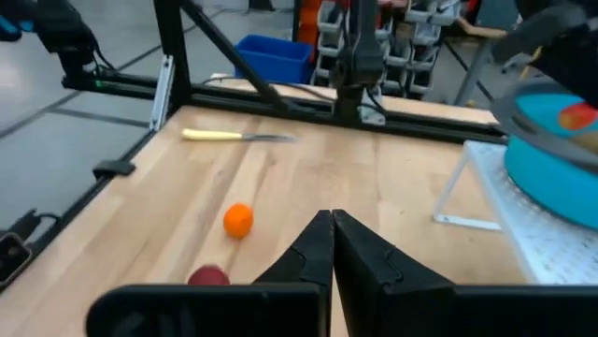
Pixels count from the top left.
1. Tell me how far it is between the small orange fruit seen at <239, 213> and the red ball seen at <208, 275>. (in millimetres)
Best guess: 95 millimetres.
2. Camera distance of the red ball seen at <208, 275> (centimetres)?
31.5 centimetres or so.
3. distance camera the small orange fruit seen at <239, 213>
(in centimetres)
About 39.1 centimetres.
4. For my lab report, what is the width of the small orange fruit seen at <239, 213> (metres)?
The small orange fruit seen at <239, 213>: about 0.037 metres.
